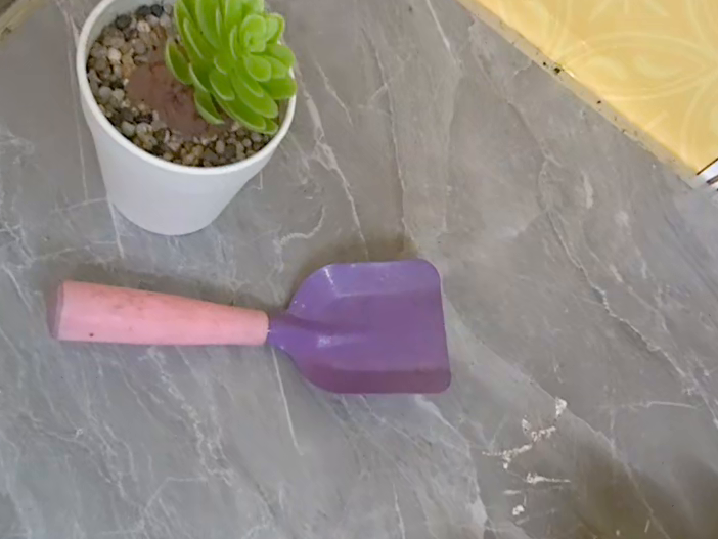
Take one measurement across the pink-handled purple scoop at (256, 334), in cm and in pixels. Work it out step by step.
Actual size ≈ 17.1 cm
Edges: (117, 343), (444, 324)
Size in the image = √((444 − 117)² + (343 − 324)²) = 328 px
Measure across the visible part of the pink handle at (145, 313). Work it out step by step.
Actual size ≈ 10.1 cm
Edges: (50, 310), (268, 319)
Size in the image = √((268 − 50)² + (319 − 310)²) = 218 px
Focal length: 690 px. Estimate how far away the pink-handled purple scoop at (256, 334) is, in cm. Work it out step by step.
Depth = focal length × actual size ÷ size in the image = 690 × 17.1 ÷ 328 = 36.0 cm
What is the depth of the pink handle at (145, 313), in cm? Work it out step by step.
Depth = focal length × actual size ÷ size in the image = 690 × 10.1 ÷ 218 = 32.0 cm
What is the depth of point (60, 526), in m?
0.302
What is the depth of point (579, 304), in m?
0.450
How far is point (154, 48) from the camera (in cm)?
30.0
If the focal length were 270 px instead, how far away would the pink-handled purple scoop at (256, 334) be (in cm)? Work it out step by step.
Depth = focal length × actual size ÷ size in the image = 270 × 17.1 ÷ 328 = 14.1 cm
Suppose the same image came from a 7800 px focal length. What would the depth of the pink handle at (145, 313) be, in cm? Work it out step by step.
Depth = focal length × actual size ÷ size in the image = 7800 × 10.1 ÷ 218 = 361.4 cm
